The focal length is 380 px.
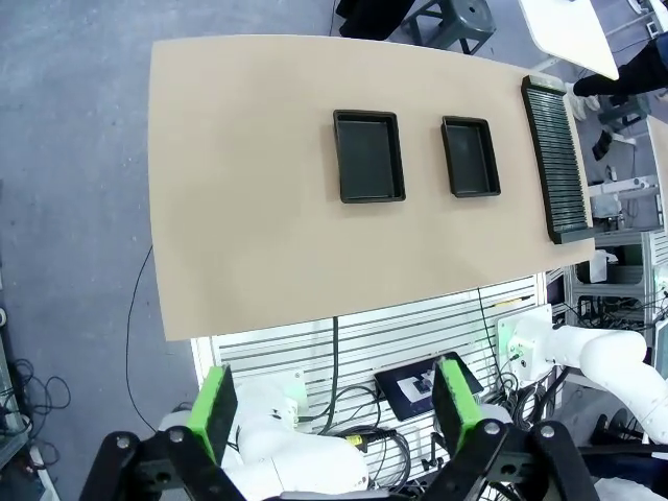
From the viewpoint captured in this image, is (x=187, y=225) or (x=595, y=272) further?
(x=595, y=272)

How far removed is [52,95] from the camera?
4.080 feet

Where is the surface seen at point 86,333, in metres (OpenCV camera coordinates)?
(-1.048, 0.328, 1.317)

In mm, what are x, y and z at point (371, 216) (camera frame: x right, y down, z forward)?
(73, -79, 755)

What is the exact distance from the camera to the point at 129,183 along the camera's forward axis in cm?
138.5

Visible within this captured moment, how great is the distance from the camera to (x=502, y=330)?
1020 mm

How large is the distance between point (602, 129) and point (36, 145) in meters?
3.780

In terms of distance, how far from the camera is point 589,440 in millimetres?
2336

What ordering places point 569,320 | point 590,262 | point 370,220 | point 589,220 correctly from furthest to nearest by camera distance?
point 569,320 → point 590,262 → point 589,220 → point 370,220

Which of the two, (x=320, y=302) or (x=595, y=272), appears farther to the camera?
(x=595, y=272)

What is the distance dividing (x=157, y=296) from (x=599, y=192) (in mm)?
2190

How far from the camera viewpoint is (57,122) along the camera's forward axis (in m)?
1.263

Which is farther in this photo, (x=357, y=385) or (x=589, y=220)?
(x=589, y=220)

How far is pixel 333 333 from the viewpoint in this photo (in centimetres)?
86.1

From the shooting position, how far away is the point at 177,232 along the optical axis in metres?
0.638

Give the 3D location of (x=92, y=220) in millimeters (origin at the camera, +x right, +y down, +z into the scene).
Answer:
(-1009, -145, 1333)

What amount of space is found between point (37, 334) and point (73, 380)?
0.849 ft

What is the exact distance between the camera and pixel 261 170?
68.7cm

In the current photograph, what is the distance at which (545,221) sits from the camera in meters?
0.919

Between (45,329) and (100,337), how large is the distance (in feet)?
0.910

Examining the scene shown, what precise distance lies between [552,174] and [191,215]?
915 millimetres

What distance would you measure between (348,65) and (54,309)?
4.833 ft

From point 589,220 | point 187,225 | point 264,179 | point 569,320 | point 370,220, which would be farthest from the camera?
point 569,320
